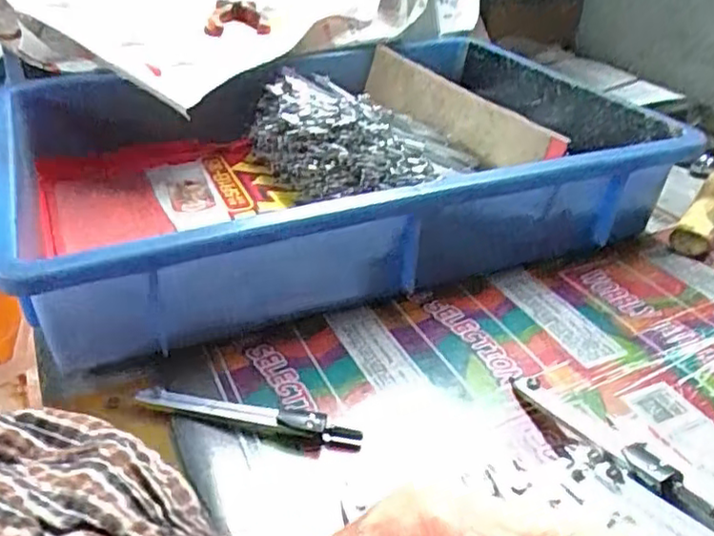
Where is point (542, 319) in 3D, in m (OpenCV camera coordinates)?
(0.109, 0.030, 0.398)

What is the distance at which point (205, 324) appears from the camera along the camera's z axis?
360mm

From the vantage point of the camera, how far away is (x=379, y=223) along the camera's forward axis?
0.361 meters

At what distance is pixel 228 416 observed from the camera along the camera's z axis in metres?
0.314

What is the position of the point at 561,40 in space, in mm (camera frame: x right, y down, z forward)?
(228, -255, 756)

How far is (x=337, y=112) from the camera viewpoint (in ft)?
1.523

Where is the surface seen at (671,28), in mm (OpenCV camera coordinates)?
(301, -231, 657)

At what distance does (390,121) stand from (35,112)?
11.94 inches

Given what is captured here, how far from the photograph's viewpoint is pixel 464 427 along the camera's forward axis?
0.325m

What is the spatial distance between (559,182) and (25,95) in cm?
41.0

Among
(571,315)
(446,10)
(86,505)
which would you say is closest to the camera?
(86,505)

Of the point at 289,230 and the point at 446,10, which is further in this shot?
the point at 446,10

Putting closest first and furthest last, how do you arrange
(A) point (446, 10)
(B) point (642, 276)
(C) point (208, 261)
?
(C) point (208, 261)
(B) point (642, 276)
(A) point (446, 10)

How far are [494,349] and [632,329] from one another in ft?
0.283

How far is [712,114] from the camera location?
638 millimetres

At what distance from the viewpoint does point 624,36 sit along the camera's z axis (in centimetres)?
70.2

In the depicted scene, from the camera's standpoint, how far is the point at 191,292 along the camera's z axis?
0.337 m

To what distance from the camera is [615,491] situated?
275 millimetres

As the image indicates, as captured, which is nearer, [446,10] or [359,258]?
[359,258]

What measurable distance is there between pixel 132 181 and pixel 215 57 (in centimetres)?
13.0

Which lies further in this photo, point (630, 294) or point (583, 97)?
point (583, 97)

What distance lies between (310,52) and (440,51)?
14.4 cm
